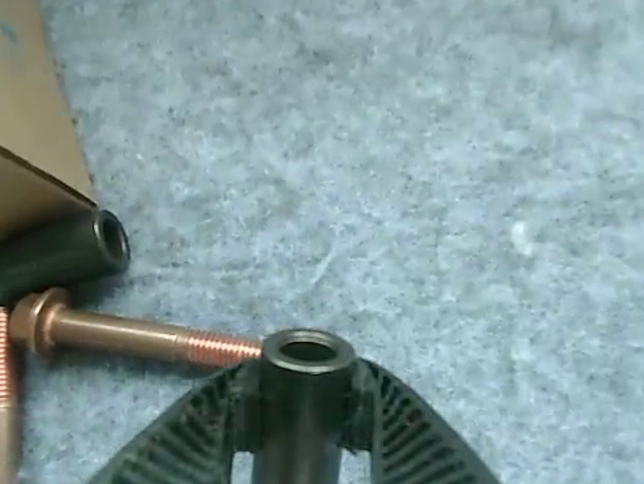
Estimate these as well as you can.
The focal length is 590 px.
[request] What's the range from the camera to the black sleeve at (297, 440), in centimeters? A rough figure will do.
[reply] From where the picture was taken, the black sleeve at (297, 440) is about 10 cm away.
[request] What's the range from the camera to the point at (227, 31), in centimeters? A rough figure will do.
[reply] From where the picture was taken, the point at (227, 31) is about 19 cm away.
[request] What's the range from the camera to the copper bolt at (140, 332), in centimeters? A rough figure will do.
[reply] From where the picture was taken, the copper bolt at (140, 332) is about 16 cm away.
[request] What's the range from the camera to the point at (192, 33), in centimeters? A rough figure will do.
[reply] From where the picture was taken, the point at (192, 33) is about 19 cm away.
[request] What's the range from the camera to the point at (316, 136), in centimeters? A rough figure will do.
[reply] From where the picture was taken, the point at (316, 136) is about 17 cm away.
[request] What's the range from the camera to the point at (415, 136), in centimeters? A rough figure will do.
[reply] From where the picture was taken, the point at (415, 136) is about 17 cm away.
